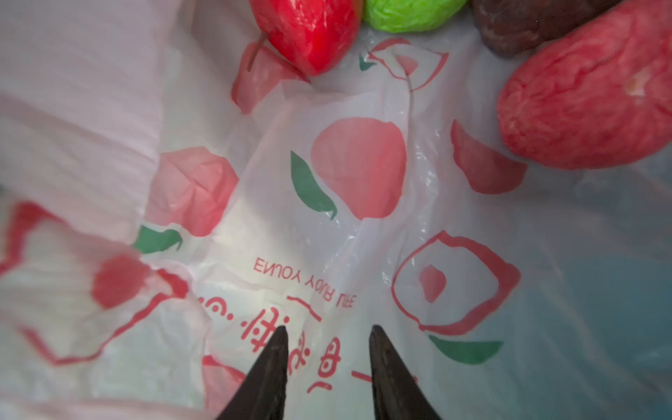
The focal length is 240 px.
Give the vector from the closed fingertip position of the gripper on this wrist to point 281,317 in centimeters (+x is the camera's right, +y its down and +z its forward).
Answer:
(-3.0, 1.2, 4.9)

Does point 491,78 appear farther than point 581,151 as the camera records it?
Yes

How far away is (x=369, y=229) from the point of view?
0.494 feet

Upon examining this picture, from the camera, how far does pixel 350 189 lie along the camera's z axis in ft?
0.505

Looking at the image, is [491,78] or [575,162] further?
[491,78]

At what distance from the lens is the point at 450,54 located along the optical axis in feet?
0.503

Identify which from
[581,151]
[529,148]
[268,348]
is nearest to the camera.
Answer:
[268,348]

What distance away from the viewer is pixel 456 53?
0.153 m

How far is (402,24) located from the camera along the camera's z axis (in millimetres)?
138

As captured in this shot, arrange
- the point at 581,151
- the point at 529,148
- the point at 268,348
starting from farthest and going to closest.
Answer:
the point at 529,148, the point at 581,151, the point at 268,348

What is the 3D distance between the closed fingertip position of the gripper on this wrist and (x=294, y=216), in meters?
0.076

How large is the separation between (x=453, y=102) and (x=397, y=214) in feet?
0.259

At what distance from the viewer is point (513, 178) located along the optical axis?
0.159 metres

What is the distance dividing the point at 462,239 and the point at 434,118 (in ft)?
0.259

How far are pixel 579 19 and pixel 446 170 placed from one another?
87 millimetres

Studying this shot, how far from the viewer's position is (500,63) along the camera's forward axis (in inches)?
6.01

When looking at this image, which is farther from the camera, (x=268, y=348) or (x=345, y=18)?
(x=345, y=18)

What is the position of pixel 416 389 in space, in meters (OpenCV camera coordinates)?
(0.024, 0.047, 0.065)

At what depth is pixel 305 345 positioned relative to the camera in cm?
14.1

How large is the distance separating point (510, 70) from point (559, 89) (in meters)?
0.055

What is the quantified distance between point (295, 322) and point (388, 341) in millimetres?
76

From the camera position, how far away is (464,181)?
160 millimetres

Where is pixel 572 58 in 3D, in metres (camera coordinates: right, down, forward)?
(0.109, -0.062, 0.106)

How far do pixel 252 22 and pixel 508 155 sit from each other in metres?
0.189

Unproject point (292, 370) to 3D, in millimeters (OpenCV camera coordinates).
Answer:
(-22, 90, 139)

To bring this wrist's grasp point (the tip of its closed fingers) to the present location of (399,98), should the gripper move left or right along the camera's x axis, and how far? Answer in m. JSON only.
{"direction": "right", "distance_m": 0.046}
